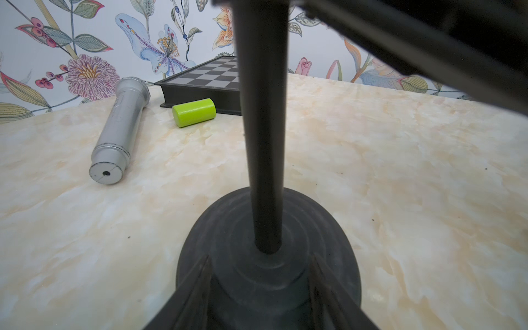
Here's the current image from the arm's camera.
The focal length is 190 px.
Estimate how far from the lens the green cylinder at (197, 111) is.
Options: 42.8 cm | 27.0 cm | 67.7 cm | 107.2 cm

27.0 cm

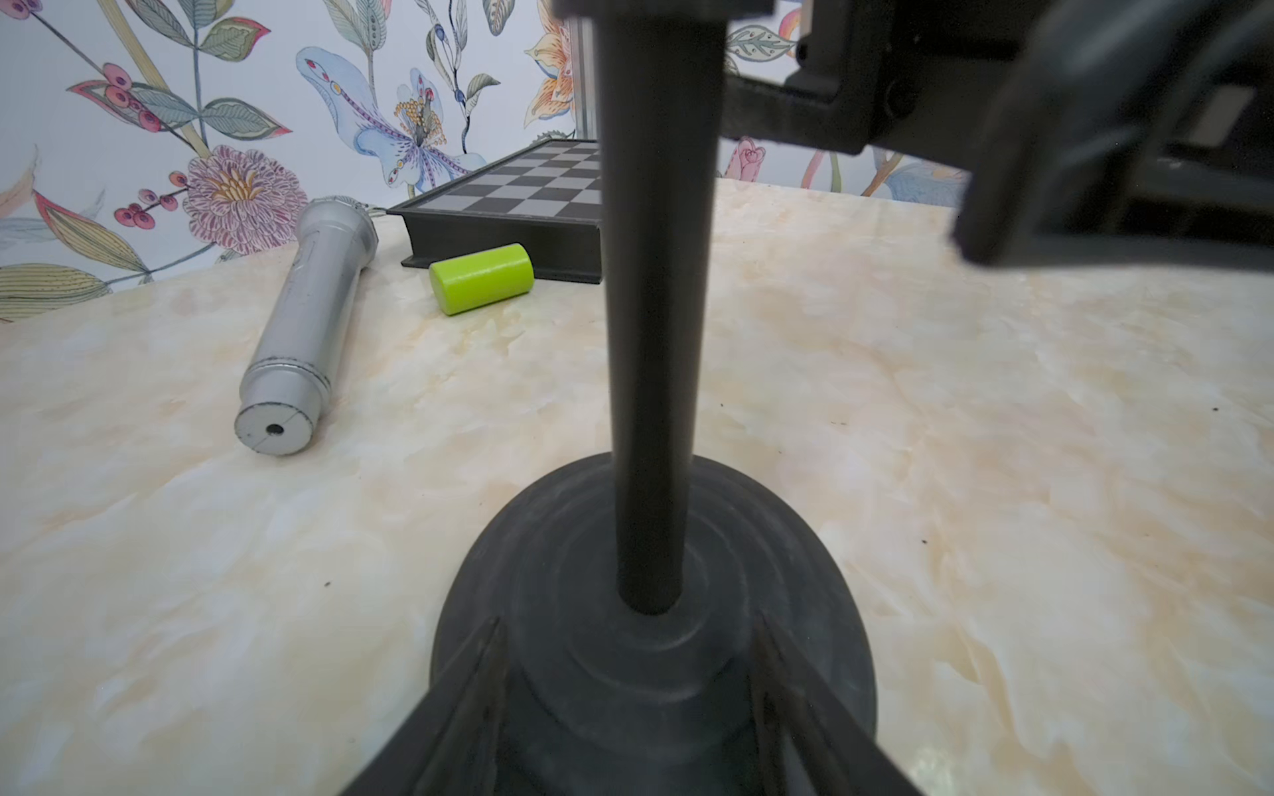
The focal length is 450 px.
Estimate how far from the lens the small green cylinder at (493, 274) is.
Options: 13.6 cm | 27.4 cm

27.4 cm

